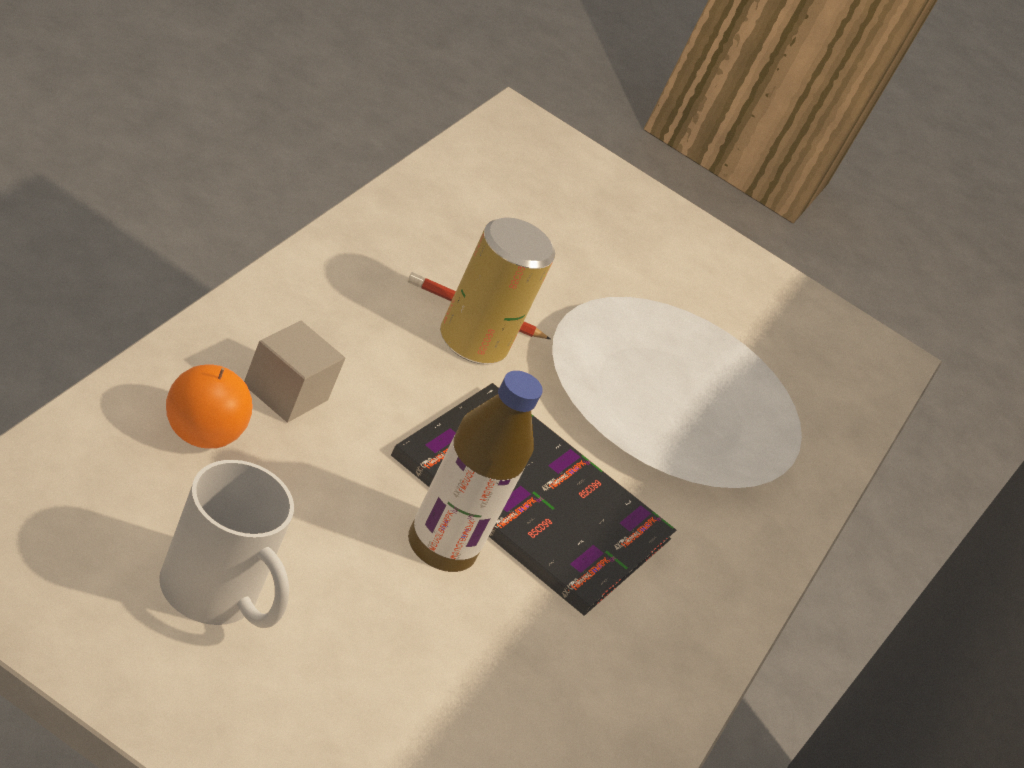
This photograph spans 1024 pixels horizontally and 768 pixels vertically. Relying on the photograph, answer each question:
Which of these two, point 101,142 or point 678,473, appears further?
point 101,142

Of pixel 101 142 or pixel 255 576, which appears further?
pixel 101 142

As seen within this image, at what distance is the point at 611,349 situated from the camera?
1.666m

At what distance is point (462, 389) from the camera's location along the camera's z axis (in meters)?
1.549

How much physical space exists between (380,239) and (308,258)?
0.294 feet

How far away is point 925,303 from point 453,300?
6.014 ft

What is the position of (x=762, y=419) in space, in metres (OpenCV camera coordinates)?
(0.235, 0.033, 1.664)

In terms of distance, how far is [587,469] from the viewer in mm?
1513

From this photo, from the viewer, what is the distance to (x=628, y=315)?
5.576ft

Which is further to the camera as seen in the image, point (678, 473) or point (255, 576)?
point (678, 473)

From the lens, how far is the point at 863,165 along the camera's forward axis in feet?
11.583

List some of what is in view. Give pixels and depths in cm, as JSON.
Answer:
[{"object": "bottle", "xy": [476, 476], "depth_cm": 131.4}, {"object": "plate", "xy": [677, 392], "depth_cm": 165.6}]

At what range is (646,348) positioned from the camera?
5.545ft

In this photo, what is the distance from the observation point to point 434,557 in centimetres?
137.0

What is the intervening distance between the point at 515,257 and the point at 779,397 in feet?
1.084

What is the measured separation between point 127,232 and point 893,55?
1.348m

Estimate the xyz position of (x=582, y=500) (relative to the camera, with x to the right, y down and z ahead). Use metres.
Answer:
(0.059, 0.097, 1.480)

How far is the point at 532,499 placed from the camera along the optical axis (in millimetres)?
1458
